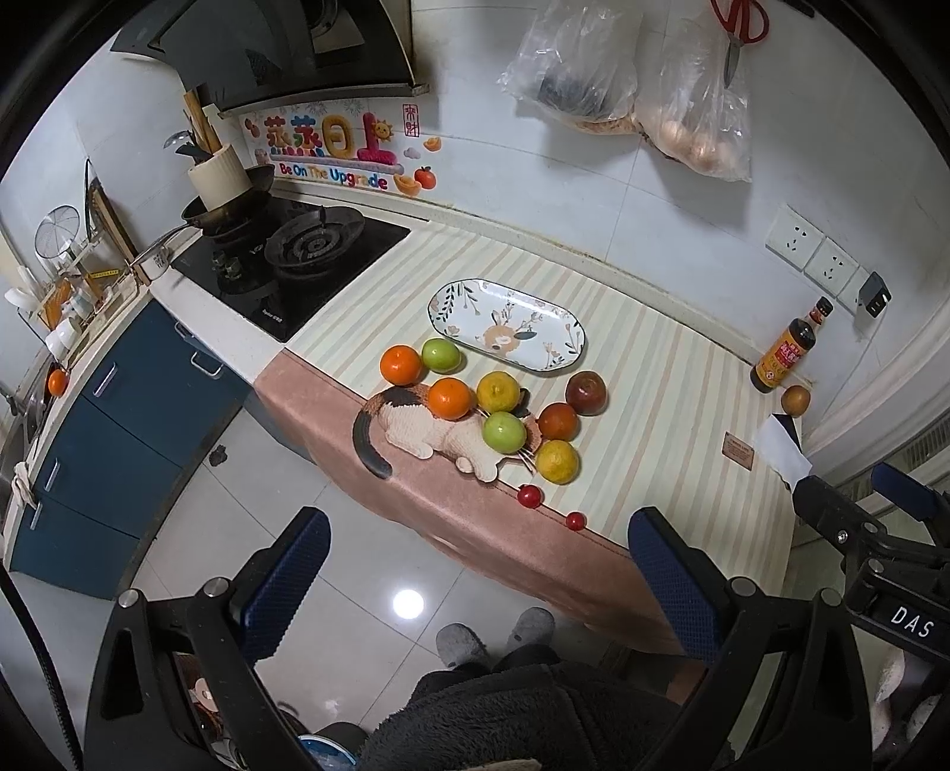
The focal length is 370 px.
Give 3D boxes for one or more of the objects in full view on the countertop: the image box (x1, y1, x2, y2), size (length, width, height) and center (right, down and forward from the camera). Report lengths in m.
1. yellow lemon: [535, 439, 580, 485]; [0.056, 0.051, 0.051]; [0.109, 0.110, 0.478] m
2. green apple: [483, 412, 527, 454]; [0.055, 0.048, 0.053]; [0.040, 0.073, 0.500] m
3. brown round fruit: [537, 402, 580, 441]; [0.053, 0.042, 0.051]; [0.116, 0.060, 0.510] m
4. brown round fruit: [565, 371, 607, 415]; [0.061, 0.050, 0.056]; [0.165, 0.017, 0.536] m
5. green apple: [422, 338, 461, 374]; [0.051, 0.041, 0.051]; [-0.051, -0.040, 0.571] m

